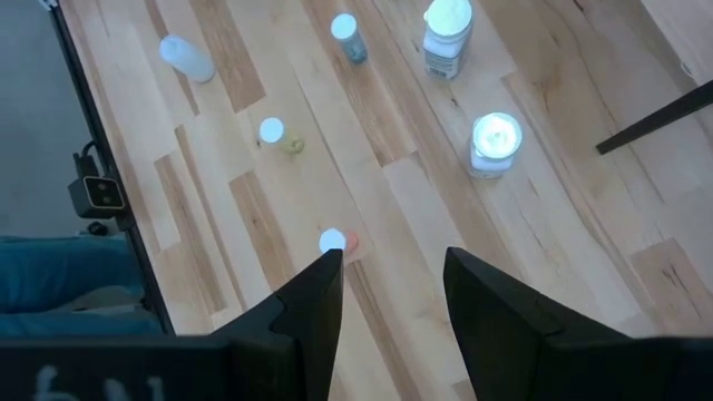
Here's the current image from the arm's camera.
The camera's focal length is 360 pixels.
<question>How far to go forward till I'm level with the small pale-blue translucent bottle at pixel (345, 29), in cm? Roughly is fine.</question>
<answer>I'd say 30 cm.</answer>
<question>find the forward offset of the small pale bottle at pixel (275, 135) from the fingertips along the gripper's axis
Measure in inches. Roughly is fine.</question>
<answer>Approximately 11 in.</answer>
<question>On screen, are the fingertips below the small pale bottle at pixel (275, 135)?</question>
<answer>Yes.</answer>
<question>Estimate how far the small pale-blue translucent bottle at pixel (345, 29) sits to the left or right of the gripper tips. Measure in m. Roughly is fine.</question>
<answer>It's 0.03 m left.</answer>
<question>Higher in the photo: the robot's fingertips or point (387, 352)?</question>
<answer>In the photo, the robot's fingertips appear higher than point (387, 352).</answer>
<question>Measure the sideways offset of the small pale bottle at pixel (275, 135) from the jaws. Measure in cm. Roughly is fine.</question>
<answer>10 cm left, more or less.</answer>
